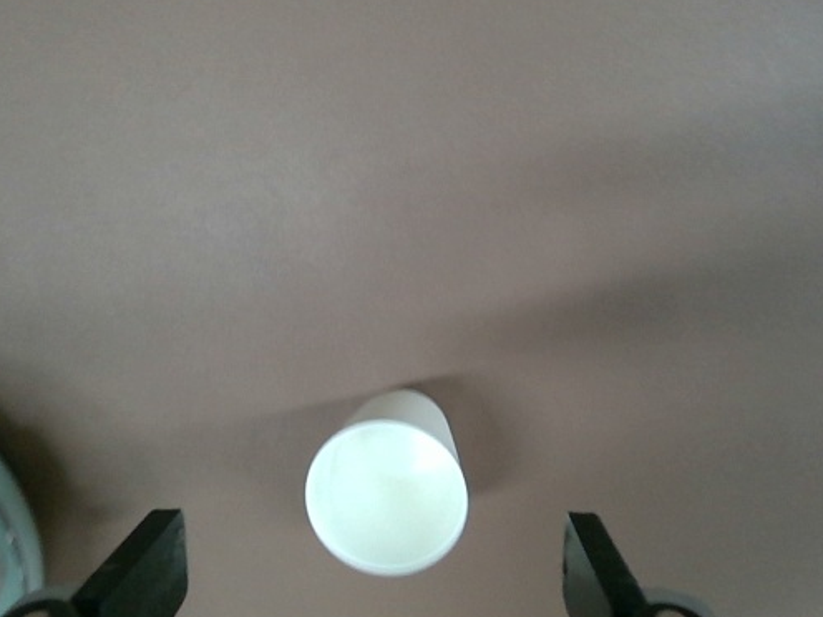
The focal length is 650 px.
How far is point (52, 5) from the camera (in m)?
0.353
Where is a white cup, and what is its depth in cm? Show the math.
Pixel: (367, 491)
Edge pixels: (308, 509), (458, 466)
Apparent size = sqrt((458 - 308)^2 + (509 - 466)^2) = 156 px
Real size ≈ 7.4 cm
Depth = focal length * real size / apparent size = 650 * 7.4 / 156 = 30.8 cm
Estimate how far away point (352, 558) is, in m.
0.306
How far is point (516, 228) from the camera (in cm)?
35.8
